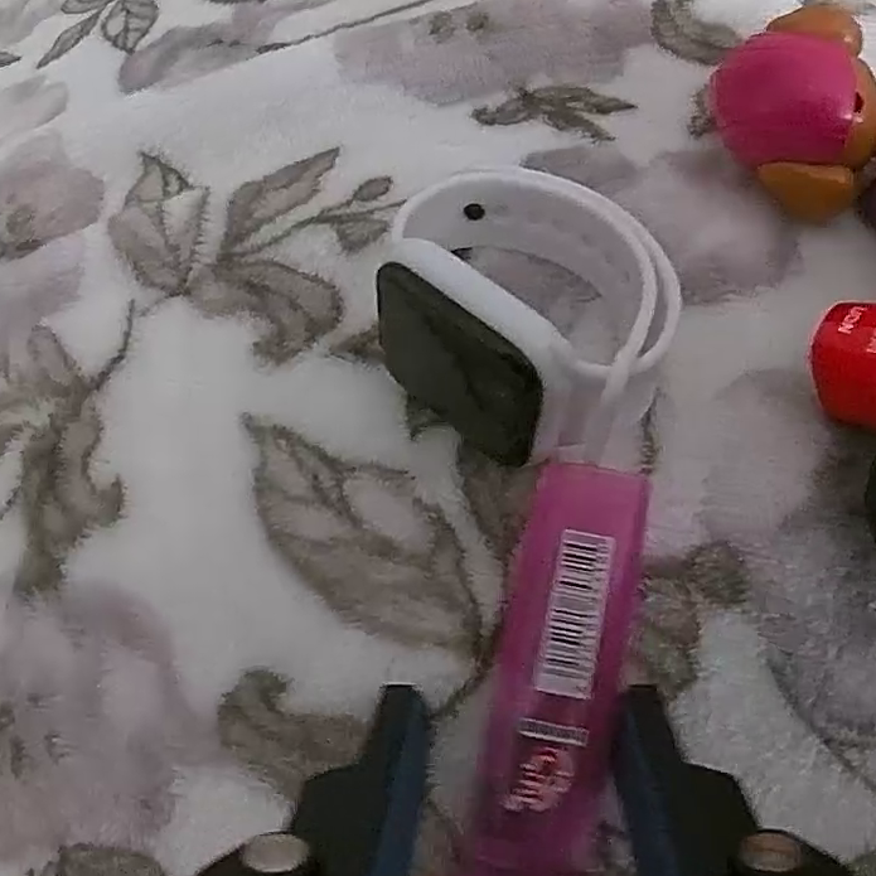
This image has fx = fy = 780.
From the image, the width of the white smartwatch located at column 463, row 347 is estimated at 1.9in.
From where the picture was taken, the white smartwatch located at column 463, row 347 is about 4.6in away.
